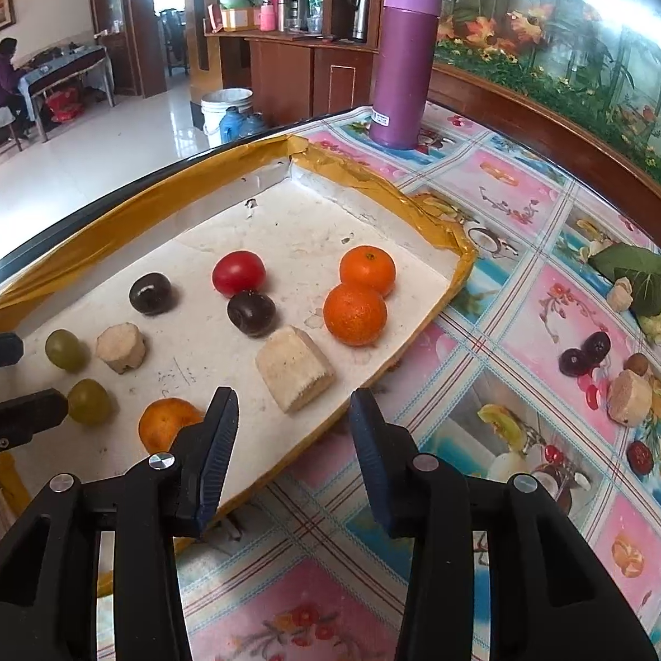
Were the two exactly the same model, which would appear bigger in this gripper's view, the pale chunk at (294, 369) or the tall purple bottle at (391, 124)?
the pale chunk
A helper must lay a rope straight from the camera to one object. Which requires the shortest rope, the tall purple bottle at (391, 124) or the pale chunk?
the pale chunk
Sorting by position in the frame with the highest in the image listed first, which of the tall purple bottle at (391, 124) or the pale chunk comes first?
the tall purple bottle
